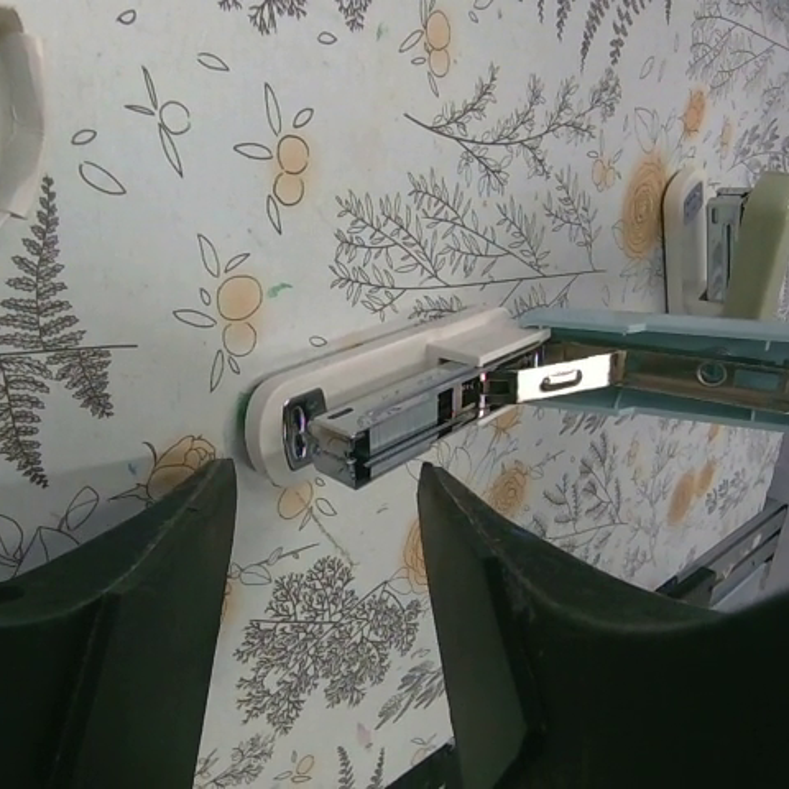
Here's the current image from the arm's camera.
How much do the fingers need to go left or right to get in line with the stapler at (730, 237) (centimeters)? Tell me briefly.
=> Estimate: 17.6 cm right.
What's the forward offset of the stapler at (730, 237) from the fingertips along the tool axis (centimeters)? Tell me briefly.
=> Around 15.4 cm forward.
